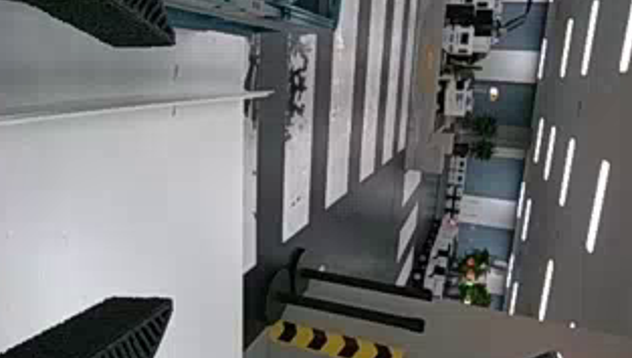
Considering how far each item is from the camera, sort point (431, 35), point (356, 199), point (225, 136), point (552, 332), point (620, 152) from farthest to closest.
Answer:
point (431, 35) > point (620, 152) > point (356, 199) > point (552, 332) > point (225, 136)

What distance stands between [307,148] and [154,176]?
2404 mm

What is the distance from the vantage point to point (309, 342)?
8.389 ft

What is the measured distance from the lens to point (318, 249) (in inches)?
130.31

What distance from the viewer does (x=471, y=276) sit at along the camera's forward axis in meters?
10.336

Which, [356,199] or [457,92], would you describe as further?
[457,92]

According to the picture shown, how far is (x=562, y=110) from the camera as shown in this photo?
9.037 m

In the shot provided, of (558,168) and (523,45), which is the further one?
(523,45)

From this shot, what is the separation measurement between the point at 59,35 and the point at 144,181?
0.496 ft

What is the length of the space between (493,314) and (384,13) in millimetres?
2932

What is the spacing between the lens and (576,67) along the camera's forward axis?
809.8 cm

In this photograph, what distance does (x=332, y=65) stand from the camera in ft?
10.074

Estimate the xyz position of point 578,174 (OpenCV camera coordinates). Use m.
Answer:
(4.331, -0.066, 6.974)

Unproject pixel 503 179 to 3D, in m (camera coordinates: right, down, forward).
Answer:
(5.919, -0.001, 13.479)

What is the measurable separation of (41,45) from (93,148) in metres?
0.089

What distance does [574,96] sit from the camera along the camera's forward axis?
8048mm

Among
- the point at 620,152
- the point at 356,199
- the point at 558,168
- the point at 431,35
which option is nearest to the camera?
the point at 356,199

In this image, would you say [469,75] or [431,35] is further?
[469,75]

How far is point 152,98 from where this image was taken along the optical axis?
1.408 feet

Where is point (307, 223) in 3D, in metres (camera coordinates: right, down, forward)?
(-0.050, 0.304, 3.024)

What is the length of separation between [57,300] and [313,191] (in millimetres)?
2696

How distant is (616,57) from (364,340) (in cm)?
557.0

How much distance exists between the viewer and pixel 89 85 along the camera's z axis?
36.8 centimetres
